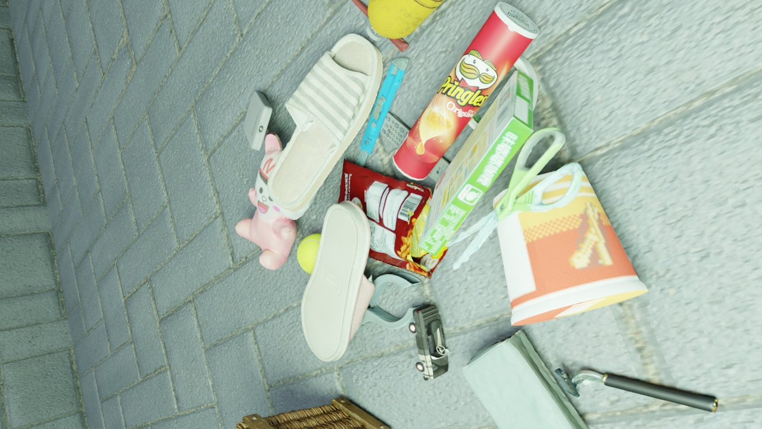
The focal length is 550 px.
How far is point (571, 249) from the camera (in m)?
0.467
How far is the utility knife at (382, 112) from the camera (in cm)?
76.5
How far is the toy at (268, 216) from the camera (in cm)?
90.7
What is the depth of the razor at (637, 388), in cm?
53.0
